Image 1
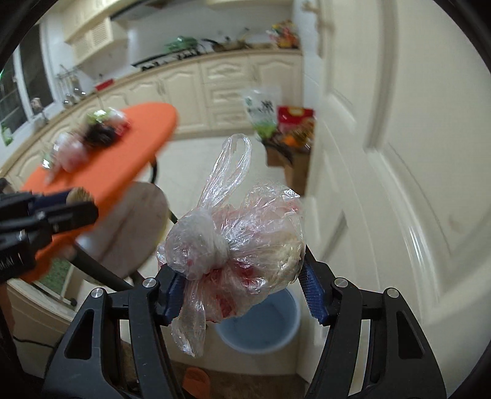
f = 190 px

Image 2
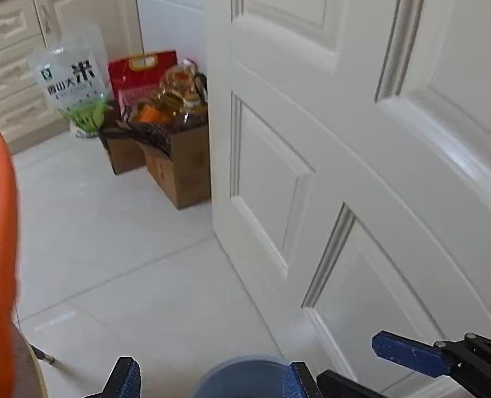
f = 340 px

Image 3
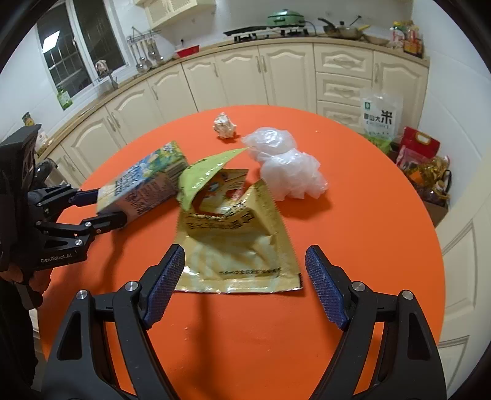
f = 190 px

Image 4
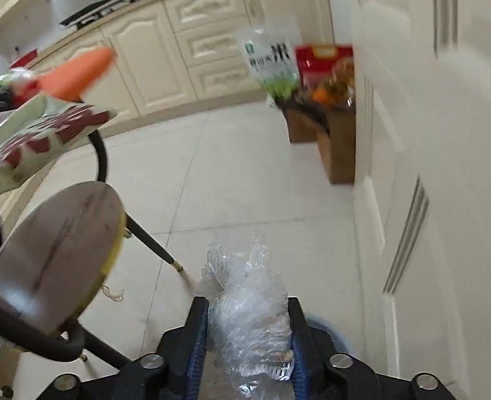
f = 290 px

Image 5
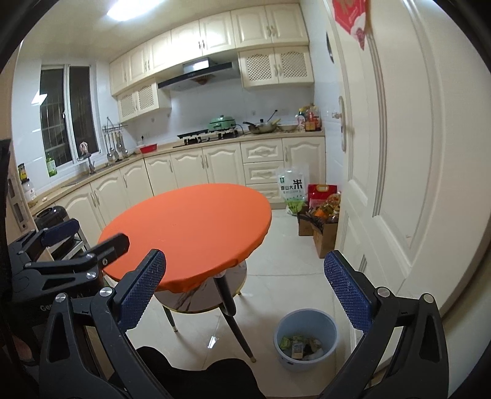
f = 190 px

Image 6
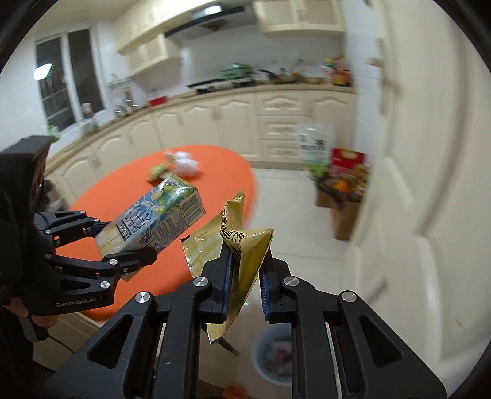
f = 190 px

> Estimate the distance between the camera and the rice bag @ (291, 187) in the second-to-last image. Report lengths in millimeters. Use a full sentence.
The picture puts the rice bag @ (291, 187) in the second-to-last image at a depth of 1720 mm.
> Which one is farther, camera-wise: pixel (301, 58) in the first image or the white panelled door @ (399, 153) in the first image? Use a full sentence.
Of pixel (301, 58) in the first image and the white panelled door @ (399, 153) in the first image, the one sitting further away is pixel (301, 58) in the first image.
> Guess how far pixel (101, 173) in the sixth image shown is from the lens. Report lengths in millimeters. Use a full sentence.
The camera sees pixel (101, 173) in the sixth image shown at a depth of 1301 mm.
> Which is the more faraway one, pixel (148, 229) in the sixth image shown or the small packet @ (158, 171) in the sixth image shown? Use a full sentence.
Measured from the camera, the farther of pixel (148, 229) in the sixth image shown and the small packet @ (158, 171) in the sixth image shown is the small packet @ (158, 171) in the sixth image shown.
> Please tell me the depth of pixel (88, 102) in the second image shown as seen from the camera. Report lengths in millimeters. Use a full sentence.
Pixel (88, 102) in the second image shown appears at a camera distance of 1308 mm.
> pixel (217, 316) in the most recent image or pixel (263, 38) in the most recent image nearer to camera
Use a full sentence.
Of pixel (217, 316) in the most recent image and pixel (263, 38) in the most recent image, the lower depth value goes to pixel (217, 316) in the most recent image.
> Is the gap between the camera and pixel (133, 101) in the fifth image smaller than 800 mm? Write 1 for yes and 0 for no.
0
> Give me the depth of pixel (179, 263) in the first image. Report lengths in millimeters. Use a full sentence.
Along the camera's viewing axis, pixel (179, 263) in the first image is 81 mm out.
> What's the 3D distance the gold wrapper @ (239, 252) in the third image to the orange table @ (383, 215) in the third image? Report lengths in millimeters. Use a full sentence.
distance from the gold wrapper @ (239, 252) in the third image to the orange table @ (383, 215) in the third image is roughly 122 mm
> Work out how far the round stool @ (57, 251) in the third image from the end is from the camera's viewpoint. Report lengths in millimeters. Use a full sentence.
The range from the camera to the round stool @ (57, 251) in the third image from the end is 424 mm.
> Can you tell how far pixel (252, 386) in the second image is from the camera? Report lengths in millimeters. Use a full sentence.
Pixel (252, 386) in the second image lies at roughly 589 mm from the camera.
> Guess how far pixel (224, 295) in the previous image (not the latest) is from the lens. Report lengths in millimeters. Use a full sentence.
Pixel (224, 295) in the previous image (not the latest) appears at a camera distance of 395 mm.
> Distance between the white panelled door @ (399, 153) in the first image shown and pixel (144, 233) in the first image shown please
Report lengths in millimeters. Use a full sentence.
Between the white panelled door @ (399, 153) in the first image shown and pixel (144, 233) in the first image shown, the distance is 521 mm.
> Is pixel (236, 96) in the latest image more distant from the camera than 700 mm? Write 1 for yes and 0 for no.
1
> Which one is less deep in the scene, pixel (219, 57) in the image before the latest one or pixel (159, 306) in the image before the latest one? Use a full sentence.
Between pixel (219, 57) in the image before the latest one and pixel (159, 306) in the image before the latest one, the one closer to the camera is pixel (159, 306) in the image before the latest one.
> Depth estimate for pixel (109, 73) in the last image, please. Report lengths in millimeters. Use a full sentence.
The estimated depth of pixel (109, 73) in the last image from the camera is 1473 mm.
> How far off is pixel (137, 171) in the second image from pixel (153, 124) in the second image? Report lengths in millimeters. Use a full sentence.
The real-world distance between pixel (153, 124) in the second image and pixel (137, 171) in the second image is approximately 340 mm.
